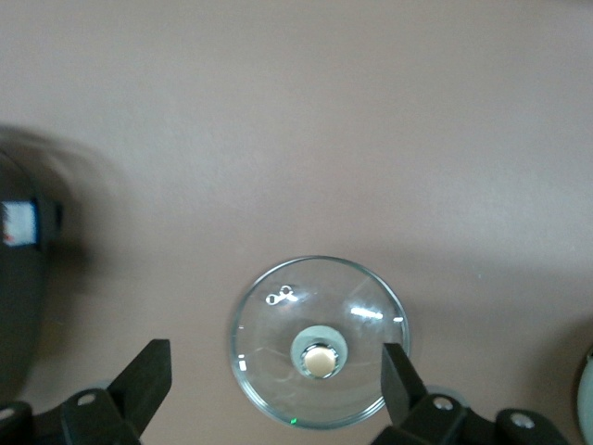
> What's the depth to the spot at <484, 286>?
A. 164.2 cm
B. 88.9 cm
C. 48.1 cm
C.
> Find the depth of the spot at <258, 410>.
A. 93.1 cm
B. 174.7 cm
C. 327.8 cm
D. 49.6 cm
D.
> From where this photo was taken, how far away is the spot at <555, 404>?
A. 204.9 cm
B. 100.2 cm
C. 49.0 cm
C.
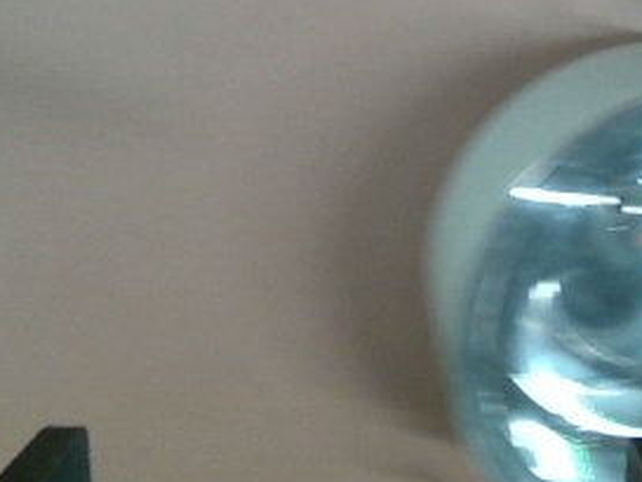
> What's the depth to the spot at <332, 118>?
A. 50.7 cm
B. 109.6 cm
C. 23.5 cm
A.
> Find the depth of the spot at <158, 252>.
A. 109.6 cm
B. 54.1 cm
B.
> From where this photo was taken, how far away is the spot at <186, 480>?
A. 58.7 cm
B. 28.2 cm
A.
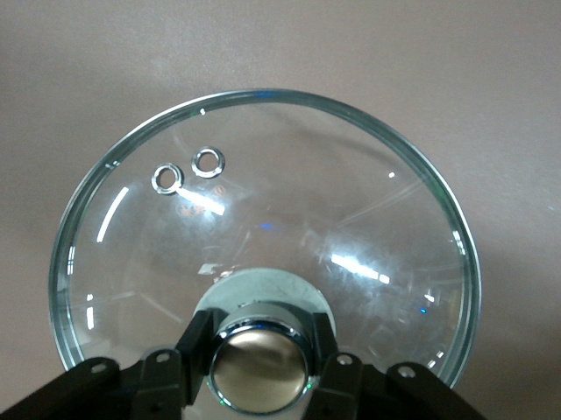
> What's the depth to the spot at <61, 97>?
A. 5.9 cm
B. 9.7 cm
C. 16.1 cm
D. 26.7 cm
D.
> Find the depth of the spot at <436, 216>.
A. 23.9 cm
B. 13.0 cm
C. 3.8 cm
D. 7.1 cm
A.
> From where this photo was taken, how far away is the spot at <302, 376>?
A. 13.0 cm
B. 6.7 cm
A.
